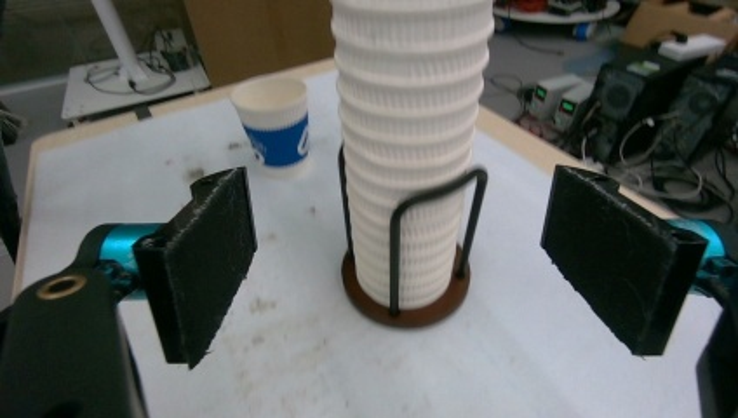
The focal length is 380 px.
Q1. Please tell me whether the point at (181, 378) or the cup located at (277, 128) is farther from the camera. Tell me briefly.
A1. Looks like the cup located at (277, 128).

Q2. which is deeper the point at (119, 72) or the point at (11, 215)
Tell me briefly.
A2. The point at (119, 72), by depth.

Q3. does the camera sit more than 10 cm from the point at (166, 380)
A3. Yes.

